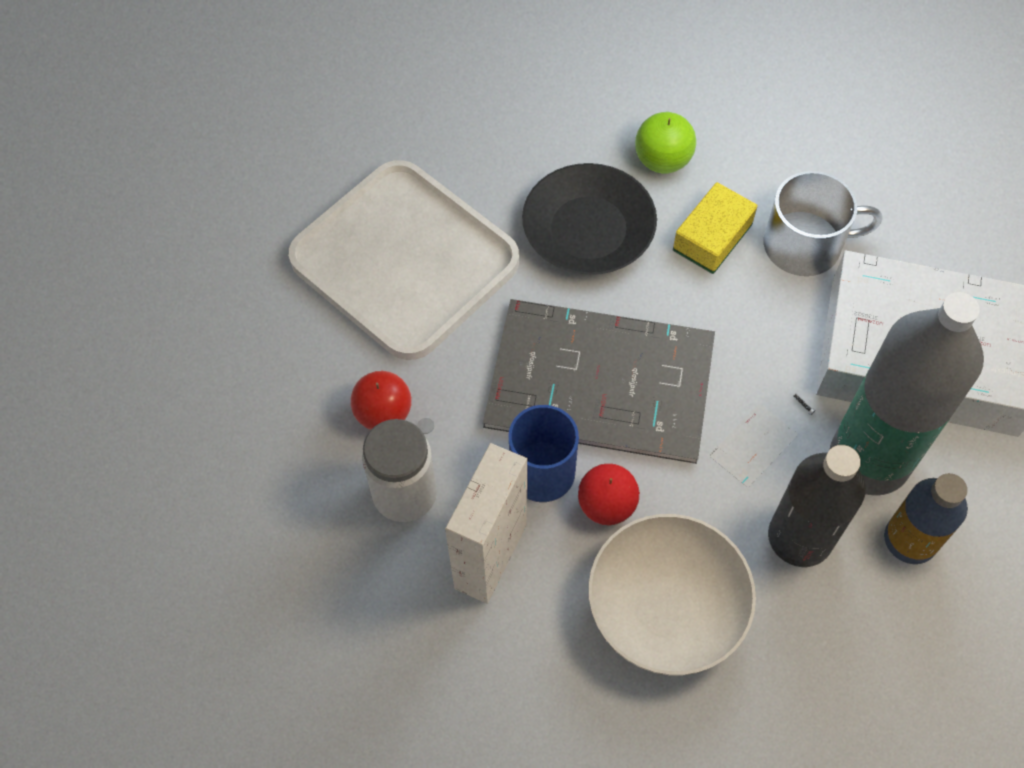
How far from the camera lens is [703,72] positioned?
157.7 cm

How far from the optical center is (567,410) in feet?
4.413

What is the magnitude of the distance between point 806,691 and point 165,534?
2.194 ft

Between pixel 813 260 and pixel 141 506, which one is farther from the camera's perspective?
pixel 813 260

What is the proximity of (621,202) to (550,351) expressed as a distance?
8.73 inches

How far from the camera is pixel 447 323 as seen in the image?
4.567 feet

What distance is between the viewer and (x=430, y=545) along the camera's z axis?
1288 mm

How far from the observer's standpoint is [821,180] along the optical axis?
1.414 metres

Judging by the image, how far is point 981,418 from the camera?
132.4cm

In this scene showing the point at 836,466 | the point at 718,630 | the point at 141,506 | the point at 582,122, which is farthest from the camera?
the point at 582,122

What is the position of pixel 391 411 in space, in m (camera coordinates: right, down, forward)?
(-0.126, 0.029, 1.305)

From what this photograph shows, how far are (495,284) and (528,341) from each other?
0.081m

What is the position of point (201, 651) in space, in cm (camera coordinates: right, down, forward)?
(-30.9, 26.6, 123.9)

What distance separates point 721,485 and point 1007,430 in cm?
31.4

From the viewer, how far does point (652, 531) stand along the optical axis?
1261mm

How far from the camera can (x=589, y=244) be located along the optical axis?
4.769ft

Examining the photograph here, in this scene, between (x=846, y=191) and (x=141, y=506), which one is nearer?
(x=141, y=506)
